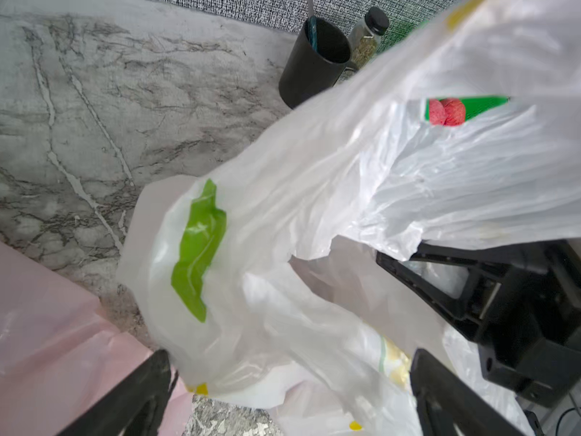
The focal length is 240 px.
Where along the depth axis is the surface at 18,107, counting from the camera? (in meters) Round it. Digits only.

0.25

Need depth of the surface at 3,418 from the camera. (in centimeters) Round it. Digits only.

18

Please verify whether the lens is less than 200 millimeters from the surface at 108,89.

no

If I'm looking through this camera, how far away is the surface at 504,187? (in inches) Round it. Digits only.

4

